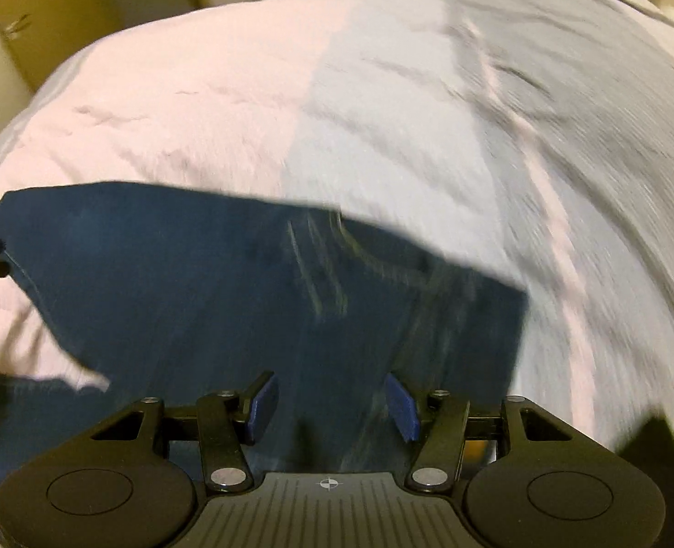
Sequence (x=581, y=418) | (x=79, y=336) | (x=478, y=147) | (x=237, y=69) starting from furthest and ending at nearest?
(x=237, y=69), (x=478, y=147), (x=79, y=336), (x=581, y=418)

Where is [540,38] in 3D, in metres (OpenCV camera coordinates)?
(0.332, -0.387, 0.384)

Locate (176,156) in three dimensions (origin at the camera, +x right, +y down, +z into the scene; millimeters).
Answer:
(-216, -162, 410)

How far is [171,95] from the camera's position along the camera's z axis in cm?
50.8

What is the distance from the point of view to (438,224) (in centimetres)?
30.8

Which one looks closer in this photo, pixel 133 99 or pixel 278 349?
pixel 278 349

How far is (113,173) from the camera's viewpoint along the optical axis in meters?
0.419

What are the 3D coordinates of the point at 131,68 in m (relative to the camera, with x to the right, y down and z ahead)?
(-0.506, -0.528, 0.633)

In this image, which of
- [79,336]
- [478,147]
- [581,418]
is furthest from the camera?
[478,147]

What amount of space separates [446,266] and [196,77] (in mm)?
564

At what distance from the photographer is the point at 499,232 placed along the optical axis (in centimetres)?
29.6

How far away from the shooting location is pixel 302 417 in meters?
0.222

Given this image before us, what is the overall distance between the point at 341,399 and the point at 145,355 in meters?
0.171

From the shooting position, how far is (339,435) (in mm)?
213

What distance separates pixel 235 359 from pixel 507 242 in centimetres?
25.8

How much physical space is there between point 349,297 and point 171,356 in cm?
15.4

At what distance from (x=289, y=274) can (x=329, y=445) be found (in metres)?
0.144

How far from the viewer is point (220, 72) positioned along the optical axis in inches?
20.72

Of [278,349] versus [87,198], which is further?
[87,198]

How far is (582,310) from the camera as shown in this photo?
9.67 inches

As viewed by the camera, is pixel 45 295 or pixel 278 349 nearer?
pixel 278 349

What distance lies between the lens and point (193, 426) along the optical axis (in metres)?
0.080

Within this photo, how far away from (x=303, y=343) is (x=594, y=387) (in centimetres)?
24.1
